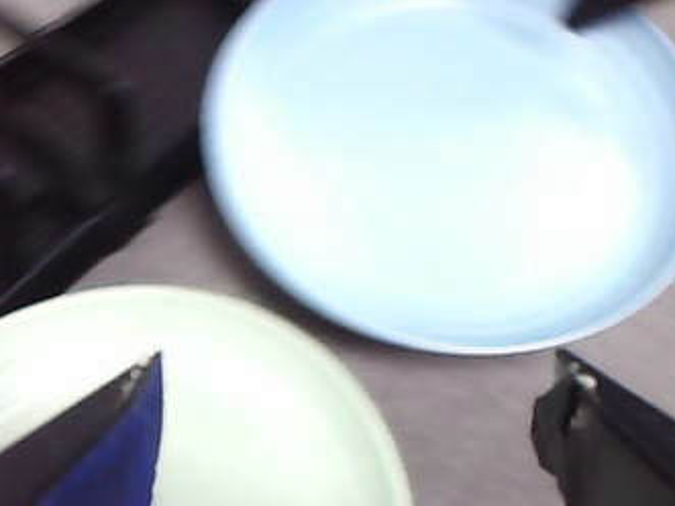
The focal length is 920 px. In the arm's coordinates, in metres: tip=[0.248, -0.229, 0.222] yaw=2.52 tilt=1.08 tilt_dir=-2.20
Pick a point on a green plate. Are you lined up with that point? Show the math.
Green plate: at (223, 504)
Where the gripper would land if lowered vertically: below the image
Error right in the image ≈ -0.046 m
Error up in the image ≈ 0.070 m
Image right, in the arm's axes = (cos(yaw), sin(yaw)) = (cos(2.52), sin(2.52)) = (-0.813, 0.582)
Image up, in the arm's axes = (-sin(yaw), cos(yaw)) = (-0.582, -0.813)
Move = error right * image right + error up * image up = -0.046 * (-0.813, 0.582) + 0.070 * (-0.582, -0.813) = (-0.003, -0.084) m
Target = tip + move = (0.248, -0.229) + (-0.003, -0.084) = (0.245, -0.313) m
Length of the move = sqrt((-0.003)^2 + (-0.084)^2) = 0.084 m
Lined up (within 0.02 m)? 0.084 >= 0.02, so no
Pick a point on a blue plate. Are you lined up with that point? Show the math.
Blue plate: at (455, 135)
Where the gripper would land if lowered vertically: below the image
Error right in the image ≈ 0.050 m
Error up in the image ≈ 0.249 m
Image right, in the arm's axes = (cos(yaw), sin(yaw)) = (cos(2.52), sin(2.52)) = (-0.813, 0.582)
Image up, in the arm's axes = (-sin(yaw), cos(yaw)) = (-0.582, -0.813)
Move = error right * image right + error up * image up = 0.050 * (-0.813, 0.582) + 0.249 * (-0.582, -0.813) = (-0.186, -0.173) m
Target = tip + move = (0.248, -0.229) + (-0.186, -0.173) = (0.062, -0.402) m
Length of the move = sqrt((-0.186)^2 + (-0.173)^2) = 0.254 m
Lined up (within 0.02 m)? 0.254 >= 0.02, so no
